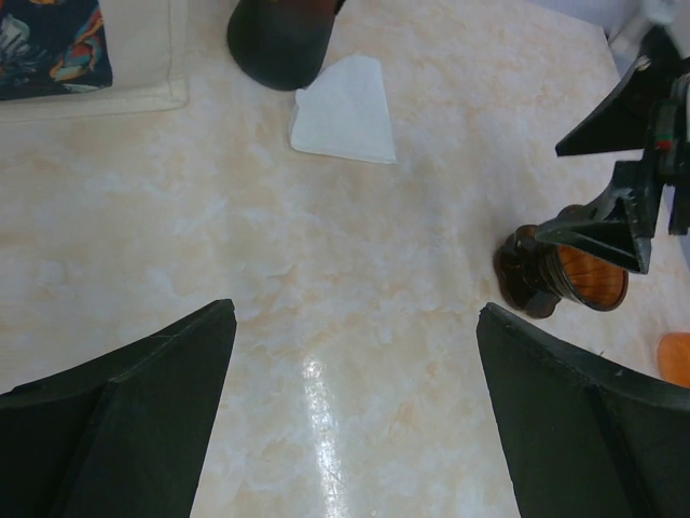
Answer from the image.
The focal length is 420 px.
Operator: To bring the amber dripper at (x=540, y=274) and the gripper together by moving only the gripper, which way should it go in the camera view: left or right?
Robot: right
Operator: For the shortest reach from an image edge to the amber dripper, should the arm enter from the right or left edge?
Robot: right
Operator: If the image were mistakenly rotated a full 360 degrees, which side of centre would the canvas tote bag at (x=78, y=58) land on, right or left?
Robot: left
